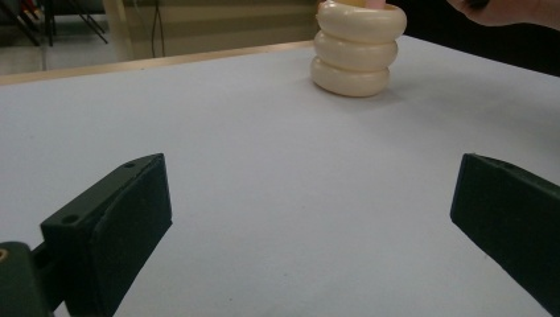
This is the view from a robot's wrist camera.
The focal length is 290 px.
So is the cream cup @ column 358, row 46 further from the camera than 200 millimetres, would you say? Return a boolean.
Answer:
true
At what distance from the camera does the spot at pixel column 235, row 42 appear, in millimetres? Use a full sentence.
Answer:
The picture puts the spot at pixel column 235, row 42 at a depth of 1632 millimetres.
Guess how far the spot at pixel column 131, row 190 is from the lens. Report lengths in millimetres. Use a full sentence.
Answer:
The distance between the lens and the spot at pixel column 131, row 190 is 71 millimetres.
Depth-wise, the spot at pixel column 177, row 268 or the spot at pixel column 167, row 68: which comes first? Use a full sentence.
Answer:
The nearer to the camera, of the spot at pixel column 177, row 268 and the spot at pixel column 167, row 68, is the spot at pixel column 177, row 268.
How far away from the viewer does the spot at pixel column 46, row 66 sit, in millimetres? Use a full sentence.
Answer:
The spot at pixel column 46, row 66 has a depth from the camera of 2168 millimetres.
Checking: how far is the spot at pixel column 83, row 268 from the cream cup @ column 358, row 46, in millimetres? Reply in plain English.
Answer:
Straight-line distance, the spot at pixel column 83, row 268 to the cream cup @ column 358, row 46: 327 millimetres.
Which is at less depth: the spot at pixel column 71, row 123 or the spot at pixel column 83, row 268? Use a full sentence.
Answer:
Of the spot at pixel column 71, row 123 and the spot at pixel column 83, row 268, the lower depth value goes to the spot at pixel column 83, row 268.
